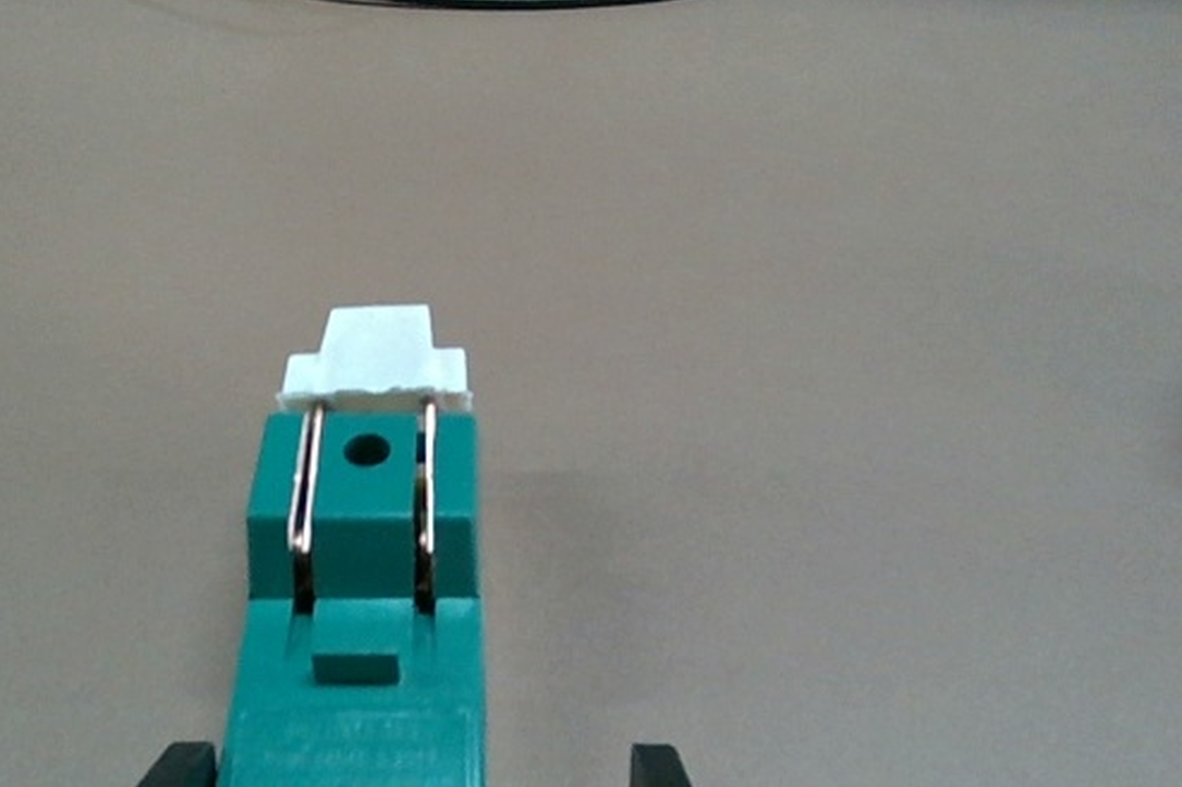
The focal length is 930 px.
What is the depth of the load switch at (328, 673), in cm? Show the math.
Real size ≈ 4.2 cm
Edge pixels: (238, 673), (482, 673)
Apparent size = 482 − 238 = 244 px
Distance from the camera = focal length × real size / apparent size = 930 × 4.2 / 244 = 16.0 cm
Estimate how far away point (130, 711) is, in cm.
18.9
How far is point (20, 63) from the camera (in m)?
0.387
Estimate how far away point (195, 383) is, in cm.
25.6
